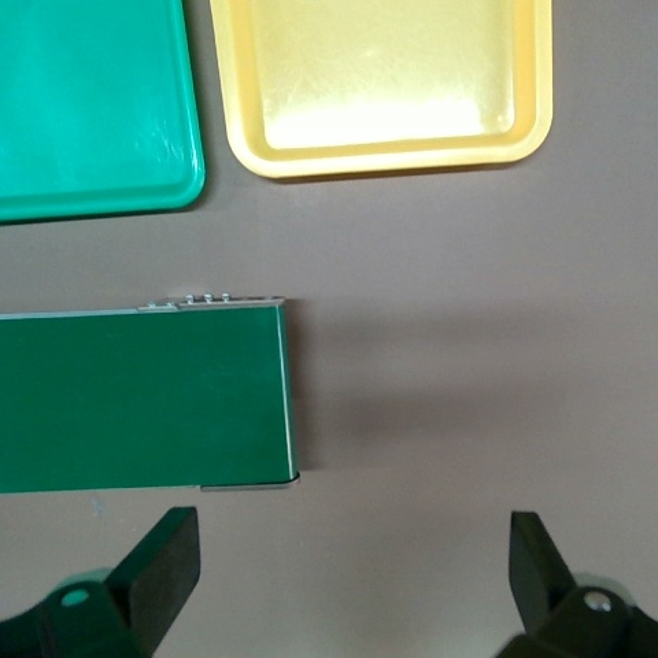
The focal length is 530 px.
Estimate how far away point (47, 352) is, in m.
0.419
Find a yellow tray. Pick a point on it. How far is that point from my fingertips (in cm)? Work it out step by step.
Where the fingertips would meet: pixel (359, 524), depth: about 16.4 cm
Yellow tray: pixel (337, 85), depth: about 44.5 cm
Forward = object depth - fingertip depth = 44.5 - 16.4 = 28.1 cm
Right of the fingertips: about -3.7 cm
Down from the fingertips: about -26.7 cm
Total distance = sqrt(forward^2 + right^2 + down^2) = sqrt(28.1^2 + (-3.7)^2 + (-26.7)^2) = 38.9 cm
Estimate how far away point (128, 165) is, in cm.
45.6
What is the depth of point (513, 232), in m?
0.474
